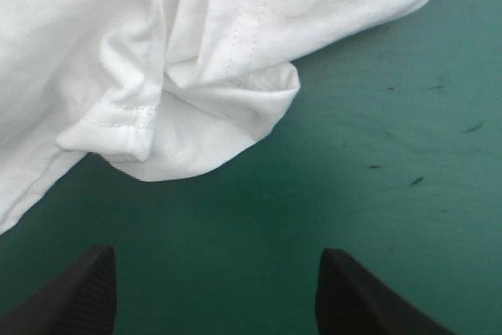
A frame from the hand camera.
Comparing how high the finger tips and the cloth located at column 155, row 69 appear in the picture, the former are lower.
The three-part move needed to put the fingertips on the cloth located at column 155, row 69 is 2.2 centimeters to the left, 4.7 centimeters up and 6.0 centimeters forward.
